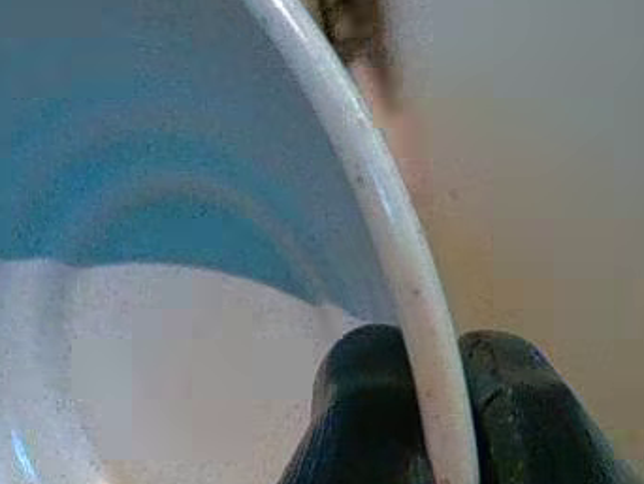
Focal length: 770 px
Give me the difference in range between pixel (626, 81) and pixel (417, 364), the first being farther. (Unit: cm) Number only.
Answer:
19.0
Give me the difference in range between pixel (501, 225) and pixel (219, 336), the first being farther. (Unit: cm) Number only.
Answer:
14.3
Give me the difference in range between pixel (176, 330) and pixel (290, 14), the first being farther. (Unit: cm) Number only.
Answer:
7.1
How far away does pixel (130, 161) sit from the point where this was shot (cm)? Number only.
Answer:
13.3
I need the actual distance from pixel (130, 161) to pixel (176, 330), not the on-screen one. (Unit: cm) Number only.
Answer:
3.0
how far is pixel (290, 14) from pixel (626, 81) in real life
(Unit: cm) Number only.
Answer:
21.8
